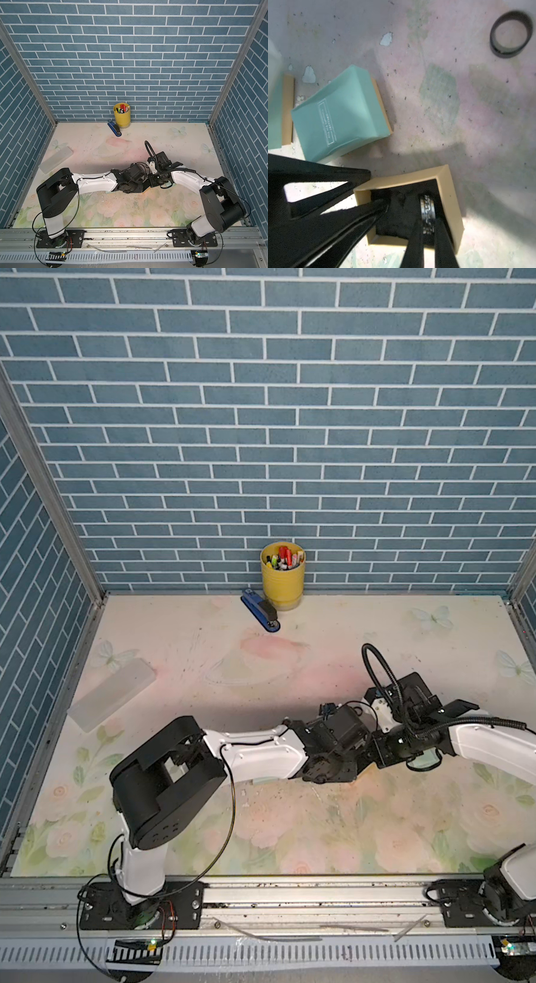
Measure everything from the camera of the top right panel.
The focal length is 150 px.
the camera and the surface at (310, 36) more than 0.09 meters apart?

Yes

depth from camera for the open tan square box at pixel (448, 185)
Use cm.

Around 10.4 centimeters

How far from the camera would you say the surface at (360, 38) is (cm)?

Around 14.8 centimeters

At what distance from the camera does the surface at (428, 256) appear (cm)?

Around 13.0 centimeters

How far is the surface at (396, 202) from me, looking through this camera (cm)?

Around 12.5 centimeters

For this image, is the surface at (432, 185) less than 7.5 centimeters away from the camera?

No

